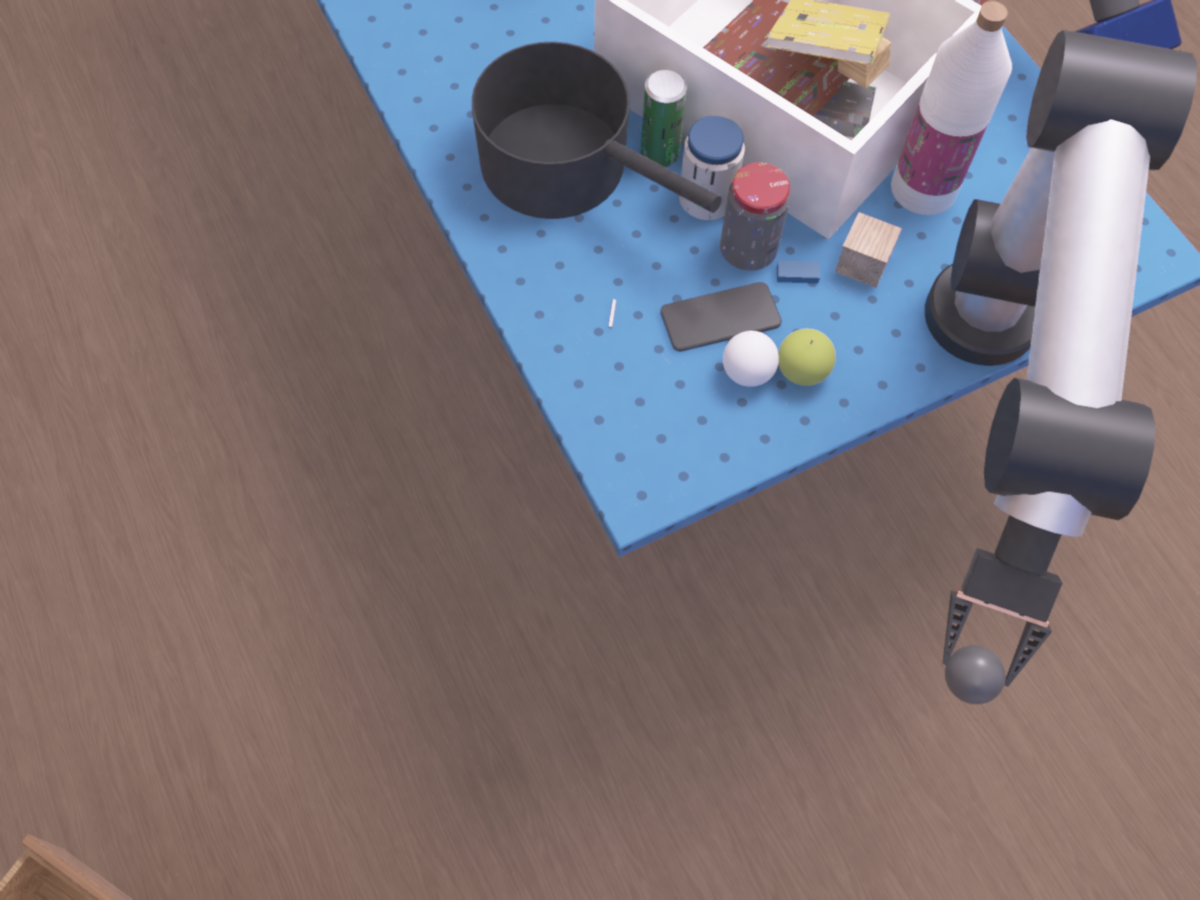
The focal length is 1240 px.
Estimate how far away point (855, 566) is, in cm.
209.5
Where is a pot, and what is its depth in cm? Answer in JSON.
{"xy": [559, 125], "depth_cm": 168.9}
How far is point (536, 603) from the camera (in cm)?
205.8
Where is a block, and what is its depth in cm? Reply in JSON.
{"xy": [798, 272], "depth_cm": 157.8}
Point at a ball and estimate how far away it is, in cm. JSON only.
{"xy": [975, 674], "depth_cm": 117.5}
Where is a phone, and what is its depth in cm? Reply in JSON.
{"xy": [720, 316], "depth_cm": 155.3}
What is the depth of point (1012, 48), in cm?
176.8
